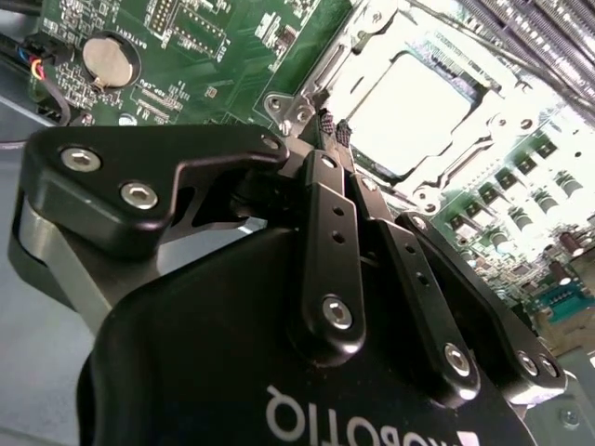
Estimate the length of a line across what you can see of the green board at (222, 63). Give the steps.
Real span: about 10.6 cm
Endpoints: (66, 63), (314, 63)
Span in pixels = 314 - 66 = 248 px
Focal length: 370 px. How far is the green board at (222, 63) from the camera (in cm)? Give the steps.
Depth = focal length * real span / span in pixels = 370 * 10.6 / 248 = 15.8 cm
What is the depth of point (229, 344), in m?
0.063
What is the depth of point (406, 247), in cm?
10.5
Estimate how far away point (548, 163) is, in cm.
16.5
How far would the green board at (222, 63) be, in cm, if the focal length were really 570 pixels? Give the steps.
Depth = focal length * real span / span in pixels = 570 * 10.6 / 248 = 24.4 cm
